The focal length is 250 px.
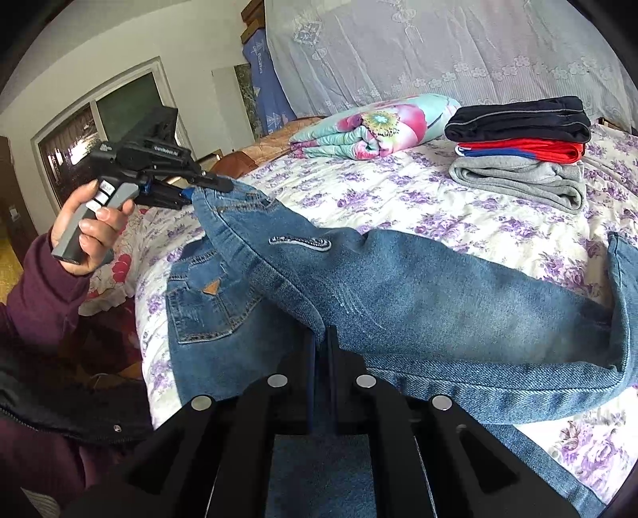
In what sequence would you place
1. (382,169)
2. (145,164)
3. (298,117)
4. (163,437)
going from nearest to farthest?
(163,437) → (145,164) → (382,169) → (298,117)

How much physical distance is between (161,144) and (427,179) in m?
0.391

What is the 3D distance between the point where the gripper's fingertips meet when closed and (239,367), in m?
0.073

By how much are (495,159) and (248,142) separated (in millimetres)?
1795

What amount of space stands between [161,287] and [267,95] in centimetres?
154.7

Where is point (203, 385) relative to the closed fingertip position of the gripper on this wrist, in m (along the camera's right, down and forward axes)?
(-0.086, 0.046, 0.022)

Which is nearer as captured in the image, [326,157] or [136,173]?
[136,173]

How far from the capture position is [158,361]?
21.1cm

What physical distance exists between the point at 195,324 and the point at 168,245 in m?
0.325

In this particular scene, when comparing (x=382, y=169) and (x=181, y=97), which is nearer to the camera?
(x=382, y=169)

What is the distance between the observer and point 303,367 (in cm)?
8.5

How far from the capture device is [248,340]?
0.581 feet

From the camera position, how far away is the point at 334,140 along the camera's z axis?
584mm

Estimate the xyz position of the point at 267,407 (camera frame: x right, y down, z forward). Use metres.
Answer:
(-0.016, 0.040, 0.063)

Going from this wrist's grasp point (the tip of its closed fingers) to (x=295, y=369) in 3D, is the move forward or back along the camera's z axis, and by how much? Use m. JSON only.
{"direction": "back", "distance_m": 0.045}

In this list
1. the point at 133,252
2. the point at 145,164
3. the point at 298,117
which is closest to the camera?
the point at 145,164

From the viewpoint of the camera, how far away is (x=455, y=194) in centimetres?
30.6

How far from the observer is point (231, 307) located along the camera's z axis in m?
0.216

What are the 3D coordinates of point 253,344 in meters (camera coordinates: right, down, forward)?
(-0.050, 0.054, 0.172)

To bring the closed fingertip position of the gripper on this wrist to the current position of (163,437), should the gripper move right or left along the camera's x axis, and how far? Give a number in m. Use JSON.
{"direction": "left", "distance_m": 0.045}

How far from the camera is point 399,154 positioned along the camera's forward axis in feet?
1.576

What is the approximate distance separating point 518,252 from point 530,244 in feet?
0.072

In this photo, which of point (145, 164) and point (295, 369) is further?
point (145, 164)

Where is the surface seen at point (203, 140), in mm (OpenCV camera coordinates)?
(-853, -953, 1453)

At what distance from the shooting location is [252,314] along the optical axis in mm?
199

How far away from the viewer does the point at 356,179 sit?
41.9cm

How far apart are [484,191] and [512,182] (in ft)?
0.164
